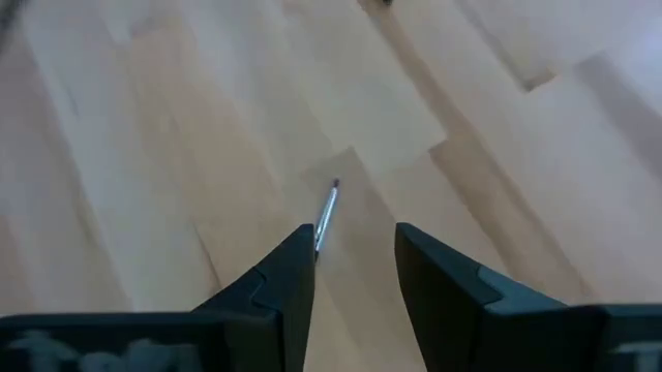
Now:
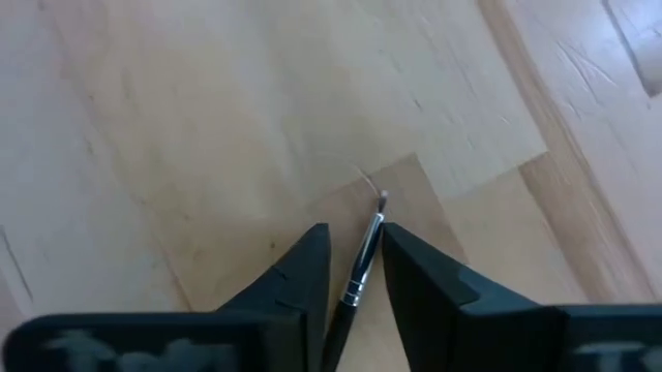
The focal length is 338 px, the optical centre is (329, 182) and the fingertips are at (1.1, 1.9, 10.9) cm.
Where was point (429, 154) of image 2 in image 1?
[363, 145]
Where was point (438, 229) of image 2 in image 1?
[373, 197]
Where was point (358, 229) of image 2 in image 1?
[320, 199]
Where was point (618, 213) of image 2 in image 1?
[509, 177]
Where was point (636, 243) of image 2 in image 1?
[528, 199]
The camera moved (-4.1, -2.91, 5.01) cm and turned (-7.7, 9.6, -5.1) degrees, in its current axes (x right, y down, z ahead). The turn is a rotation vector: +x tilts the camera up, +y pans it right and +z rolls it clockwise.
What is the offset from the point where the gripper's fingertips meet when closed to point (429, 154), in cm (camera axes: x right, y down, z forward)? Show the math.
In image 1: (363, 145)
Lens distortion: small
Without the rotation = (363, 145) rotated by (7.7, -9.6, 5.1) degrees = (312, 99)
Parallax in x = 312 - 429 = -117 px
Pixels from centre = 312 - 329 = -17 px
Depth = (focal length × move right - pixels from centre × move ahead) / parallax = (338 × (-4.1) - (-17) × 5.01) / (-117) = (-1385.8 - (-85.17)) / (-117) = -1300.63 / (-117) = 11.1 cm
Right of the camera = (x - centre x) × depth / focal length = (429 - 329) × 11.1 / 338 = 3.3 cm
Down from the camera = (y - centre y) × depth / focal length = (154 - 182) × 11.1 / 338 = -0.9 cm
Offset = (right, down, depth) - fingertips = (3.3, -0.9, 11.1) - (1.1, 1.9, 10.9) = (2.2, -2.8, 0.2) cm
Would closing now pinch that exact spot? no
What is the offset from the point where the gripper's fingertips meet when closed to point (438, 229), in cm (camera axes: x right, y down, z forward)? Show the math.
In image 1: (373, 197)
Lens distortion: small
Without the rotation = (373, 197) rotated by (7.7, -9.6, 5.1) degrees = (317, 153)
Parallax in x = 317 - 438 = -121 px
Pixels from centre = 317 - 329 = -12 px
Depth = (focal length × move right - pixels from centre × move ahead) / parallax = (338 × (-4.1) - (-12) × 5.01) / (-121) = (-1385.8 - (-60.12)) / (-121) = -1325.68 / (-121) = 11.0 cm
Right of the camera = (x - centre x) × depth / focal length = (438 - 329) × 11.0 / 338 = 3.5 cm
Down from the camera = (y - centre y) × depth / focal length = (229 - 182) × 11.0 / 338 = 1.5 cm
Offset = (right, down, depth) - fingertips = (3.5, 1.5, 11.0) - (1.1, 1.9, 10.9) = (2.4, -0.4, 0.1) cm
Would closing now pinch that exact spot? maybe
